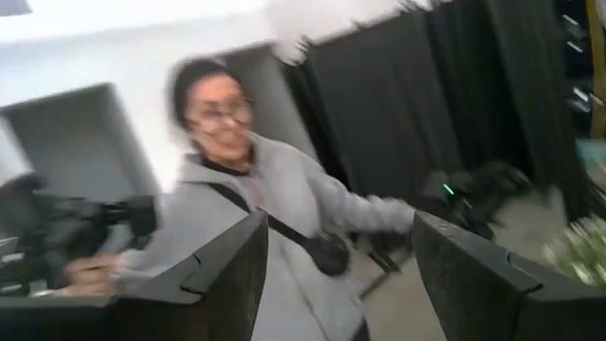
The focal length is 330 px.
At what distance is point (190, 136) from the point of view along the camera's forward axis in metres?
0.693

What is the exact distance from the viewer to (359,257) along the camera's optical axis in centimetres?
283.3

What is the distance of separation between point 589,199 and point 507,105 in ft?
7.960

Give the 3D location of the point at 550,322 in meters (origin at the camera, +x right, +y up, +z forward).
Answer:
(0.039, -0.024, 0.051)

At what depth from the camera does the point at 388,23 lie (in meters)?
2.437

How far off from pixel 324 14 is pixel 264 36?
3.179ft

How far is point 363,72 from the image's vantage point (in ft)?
8.076

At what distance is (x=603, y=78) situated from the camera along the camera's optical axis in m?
2.828

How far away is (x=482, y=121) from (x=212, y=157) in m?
2.685

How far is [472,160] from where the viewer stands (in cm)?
283.4

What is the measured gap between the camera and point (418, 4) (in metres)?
2.586

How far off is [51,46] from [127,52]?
521 mm

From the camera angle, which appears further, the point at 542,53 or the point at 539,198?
the point at 539,198

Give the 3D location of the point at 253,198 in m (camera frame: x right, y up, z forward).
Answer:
(-0.099, -0.056, 0.682)

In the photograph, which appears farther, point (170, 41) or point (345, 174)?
point (170, 41)

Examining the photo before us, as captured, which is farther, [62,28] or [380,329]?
[62,28]

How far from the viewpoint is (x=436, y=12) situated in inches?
100.45
